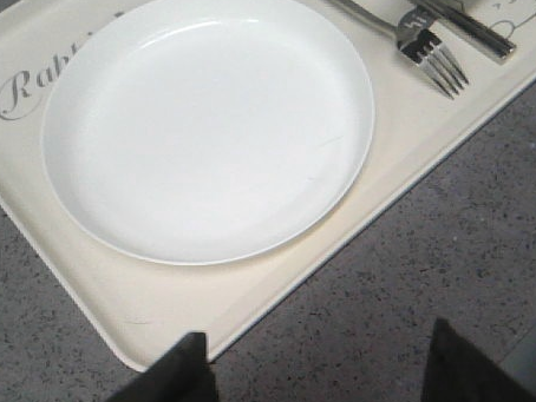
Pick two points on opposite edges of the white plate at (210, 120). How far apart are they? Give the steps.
True span ≈ 18.3 cm
Edges: (43, 159), (372, 93)
Span in the image = √((372 - 43)² + (159 - 93)²) = 336 px
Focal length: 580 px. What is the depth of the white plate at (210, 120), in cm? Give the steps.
Distance = focal length · true span / span in the image = 580 · 18.3 / 336 = 31.6 cm
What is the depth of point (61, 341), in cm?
29.2
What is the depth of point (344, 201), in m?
0.315
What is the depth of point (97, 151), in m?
0.333
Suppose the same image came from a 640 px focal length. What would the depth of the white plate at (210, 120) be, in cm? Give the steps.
Distance = focal length · true span / span in the image = 640 · 18.3 / 336 = 34.9 cm
